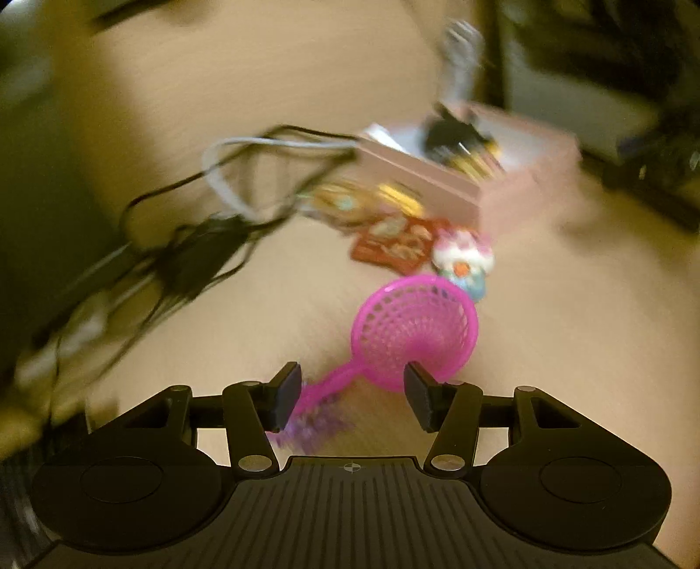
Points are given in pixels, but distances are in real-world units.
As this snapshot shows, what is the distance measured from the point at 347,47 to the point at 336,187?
0.661 ft

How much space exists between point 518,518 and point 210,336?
273mm

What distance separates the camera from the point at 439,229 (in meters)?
0.281

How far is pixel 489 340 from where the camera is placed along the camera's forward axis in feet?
0.709

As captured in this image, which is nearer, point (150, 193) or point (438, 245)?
point (438, 245)

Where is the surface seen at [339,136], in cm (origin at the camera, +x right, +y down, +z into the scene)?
(-1.3, -19.5, 39.7)

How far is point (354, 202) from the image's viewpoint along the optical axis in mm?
311

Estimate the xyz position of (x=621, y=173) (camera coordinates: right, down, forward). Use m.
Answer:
(0.350, -0.146, 0.296)

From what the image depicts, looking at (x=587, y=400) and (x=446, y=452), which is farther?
(x=587, y=400)

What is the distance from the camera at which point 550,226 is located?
0.944ft

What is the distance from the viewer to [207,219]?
35.9 centimetres

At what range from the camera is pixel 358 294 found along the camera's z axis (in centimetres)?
27.2

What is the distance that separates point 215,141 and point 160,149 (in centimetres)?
6.5

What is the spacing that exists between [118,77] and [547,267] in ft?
1.512

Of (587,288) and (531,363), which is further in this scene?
(587,288)

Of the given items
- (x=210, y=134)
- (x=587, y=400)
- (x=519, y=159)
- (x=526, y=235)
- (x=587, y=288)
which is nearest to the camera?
(x=587, y=400)

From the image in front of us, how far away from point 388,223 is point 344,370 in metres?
0.163

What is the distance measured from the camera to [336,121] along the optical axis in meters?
0.391

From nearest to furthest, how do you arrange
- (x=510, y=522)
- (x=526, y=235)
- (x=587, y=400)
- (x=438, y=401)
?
(x=510, y=522) < (x=438, y=401) < (x=587, y=400) < (x=526, y=235)

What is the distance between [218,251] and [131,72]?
0.229 m

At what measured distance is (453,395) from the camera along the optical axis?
3.84 inches

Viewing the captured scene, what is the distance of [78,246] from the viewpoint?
185 millimetres

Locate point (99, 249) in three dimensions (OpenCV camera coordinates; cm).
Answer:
(-19.0, -2.9, 19.7)
